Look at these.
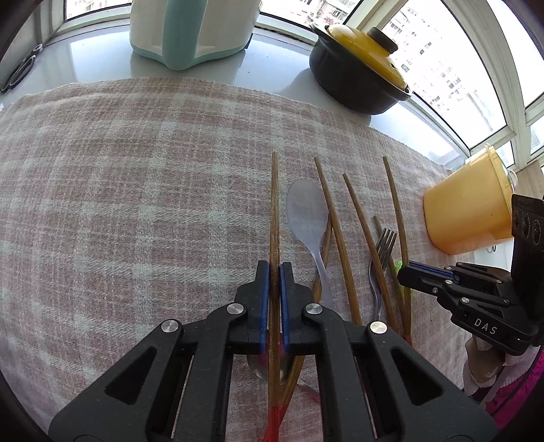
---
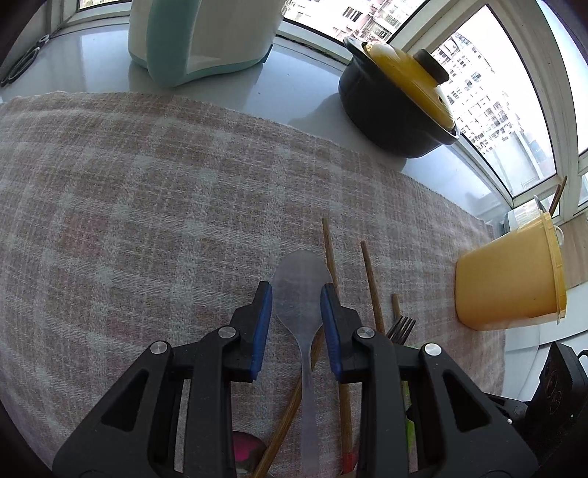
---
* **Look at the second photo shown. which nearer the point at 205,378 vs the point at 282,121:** the point at 205,378
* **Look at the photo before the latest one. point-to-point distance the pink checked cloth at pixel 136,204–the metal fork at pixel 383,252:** 0.207 m
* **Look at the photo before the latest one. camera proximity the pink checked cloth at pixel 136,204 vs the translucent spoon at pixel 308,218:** the pink checked cloth
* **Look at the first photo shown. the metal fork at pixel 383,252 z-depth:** 0.176 m
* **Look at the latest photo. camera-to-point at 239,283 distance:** 0.123 m
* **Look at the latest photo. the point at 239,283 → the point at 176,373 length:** 0.067 m
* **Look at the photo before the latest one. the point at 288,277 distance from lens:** 0.103 m
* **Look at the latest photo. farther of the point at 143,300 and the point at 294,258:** the point at 294,258
